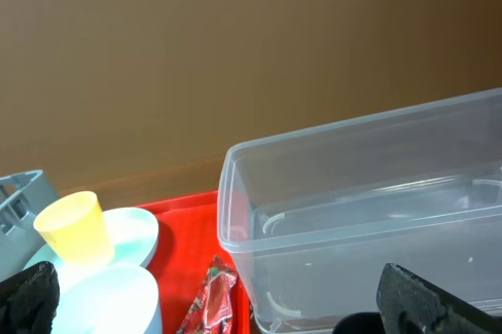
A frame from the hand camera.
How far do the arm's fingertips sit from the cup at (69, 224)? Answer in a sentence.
The separation between the fingertips and the cup at (69, 224) measures 31.5 centimeters.
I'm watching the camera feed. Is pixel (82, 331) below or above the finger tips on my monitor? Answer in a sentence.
Pixel (82, 331) appears below the finger tips in the camera image.
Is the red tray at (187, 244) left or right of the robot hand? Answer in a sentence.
Relative to my fingers, the red tray is on my left.
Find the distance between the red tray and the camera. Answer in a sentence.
The red tray has a depth from the camera of 41.8 centimeters.
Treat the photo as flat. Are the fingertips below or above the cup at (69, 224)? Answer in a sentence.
In the photo, the fingertips are below the cup at (69, 224).
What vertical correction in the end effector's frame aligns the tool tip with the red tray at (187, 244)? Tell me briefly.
Go 20.3 centimeters down.
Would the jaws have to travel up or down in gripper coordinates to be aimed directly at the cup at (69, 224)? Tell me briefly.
Move down.
